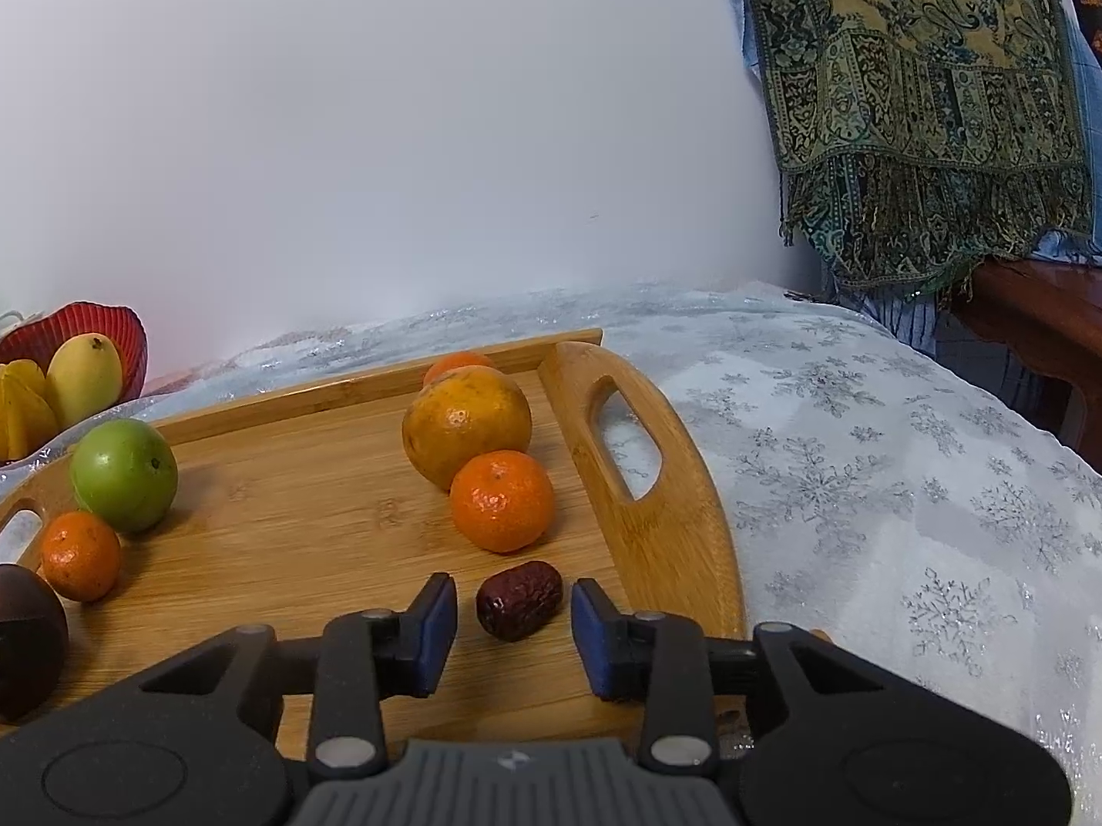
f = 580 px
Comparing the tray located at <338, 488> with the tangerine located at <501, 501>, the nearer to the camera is the tangerine.
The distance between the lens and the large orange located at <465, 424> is 21cm.
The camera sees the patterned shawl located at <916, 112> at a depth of 44cm.
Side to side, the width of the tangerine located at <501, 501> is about 4cm.
